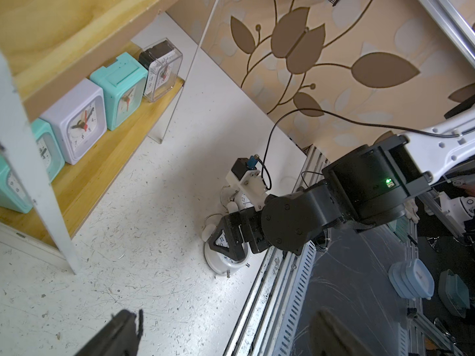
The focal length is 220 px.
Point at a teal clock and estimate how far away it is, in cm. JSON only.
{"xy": [122, 78], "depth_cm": 23.3}
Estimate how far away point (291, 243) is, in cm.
23.5
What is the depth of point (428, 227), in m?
1.16
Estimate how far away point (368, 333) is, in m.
0.56
